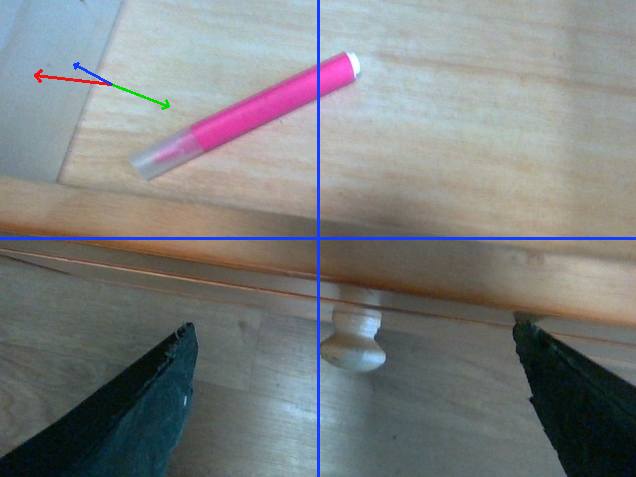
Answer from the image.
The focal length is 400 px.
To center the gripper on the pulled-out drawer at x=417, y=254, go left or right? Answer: right
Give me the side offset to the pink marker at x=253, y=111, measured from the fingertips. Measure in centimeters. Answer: left: 4.2
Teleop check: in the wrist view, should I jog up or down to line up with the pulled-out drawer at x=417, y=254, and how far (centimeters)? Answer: up: 2.5
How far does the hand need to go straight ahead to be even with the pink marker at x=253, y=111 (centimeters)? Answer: 13.5
